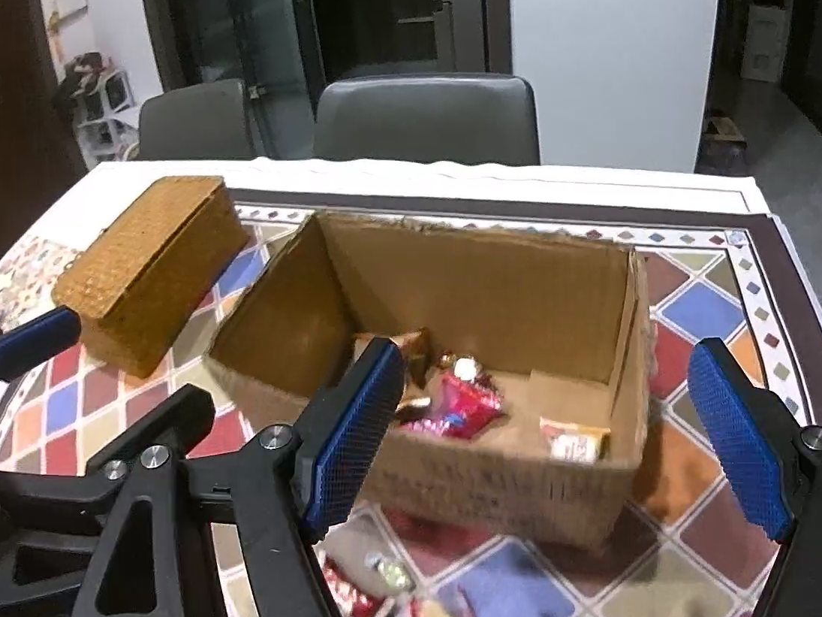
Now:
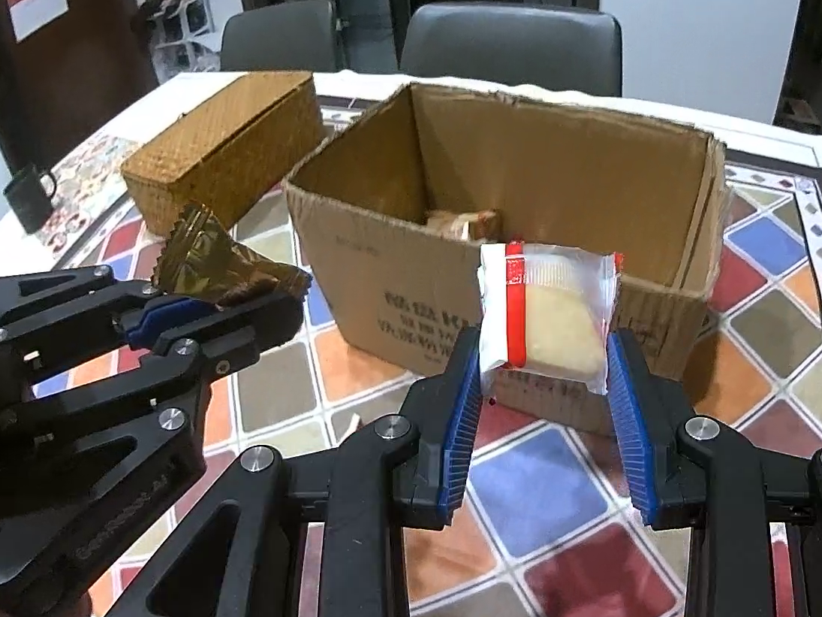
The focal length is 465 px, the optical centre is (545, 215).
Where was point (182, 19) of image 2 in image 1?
[102, 96]
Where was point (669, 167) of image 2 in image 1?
[591, 284]
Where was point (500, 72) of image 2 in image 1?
[414, 146]
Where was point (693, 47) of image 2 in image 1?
[610, 85]
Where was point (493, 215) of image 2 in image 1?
[419, 334]
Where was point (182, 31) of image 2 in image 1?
[103, 108]
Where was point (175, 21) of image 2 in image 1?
[95, 98]
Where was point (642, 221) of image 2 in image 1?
[570, 330]
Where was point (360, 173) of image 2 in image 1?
[278, 319]
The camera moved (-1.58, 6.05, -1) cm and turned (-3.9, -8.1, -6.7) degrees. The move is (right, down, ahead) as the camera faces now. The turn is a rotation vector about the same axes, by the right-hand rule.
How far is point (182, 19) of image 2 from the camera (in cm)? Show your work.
Same point in image 1: (102, 96)
Lens distortion: too large to triangulate
Depth ~ 151.0 cm
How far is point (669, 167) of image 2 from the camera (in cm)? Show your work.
Same point in image 1: (591, 284)
Lens distortion: small
Without the rotation = (591, 284) rotated by (3.9, 8.1, 6.7) degrees = (651, 262)
Disparity in y = 262 - 167 = 95 px
Pixels from centre = 262 - 215 = 47 px
Depth = (focal length * move down - pixels from centre * move ahead) / disparity = (465 * 6.05 - 47 * (-1)) / 95 = (2813.25 - (-47)) / 95 = 2860.25 / 95 = 30.1 cm
